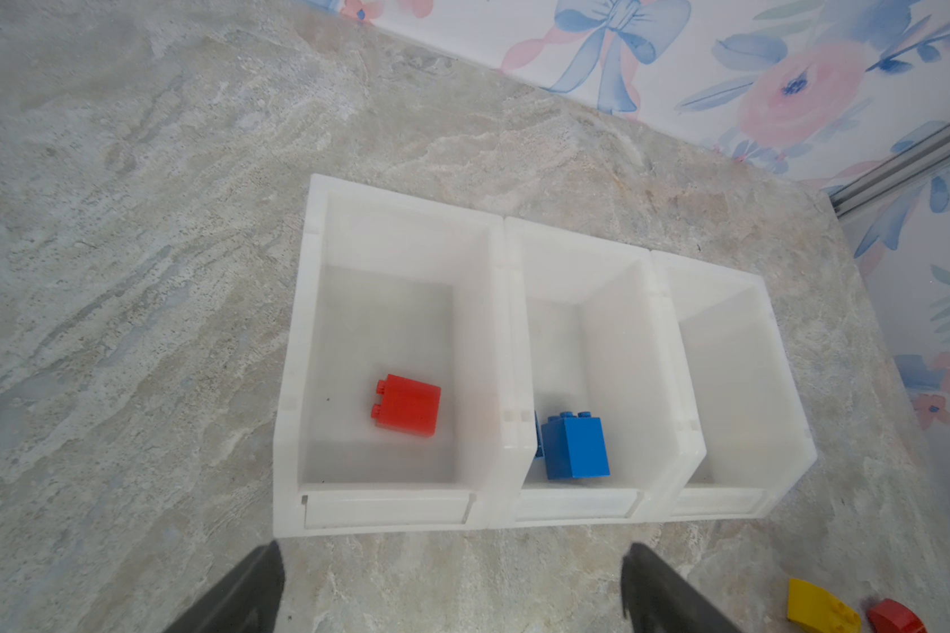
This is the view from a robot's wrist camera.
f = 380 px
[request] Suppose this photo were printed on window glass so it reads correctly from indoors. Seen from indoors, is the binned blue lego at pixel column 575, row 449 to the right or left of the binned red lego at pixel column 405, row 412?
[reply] right
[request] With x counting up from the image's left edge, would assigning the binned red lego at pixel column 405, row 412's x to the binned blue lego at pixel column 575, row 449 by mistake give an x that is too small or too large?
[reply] too small
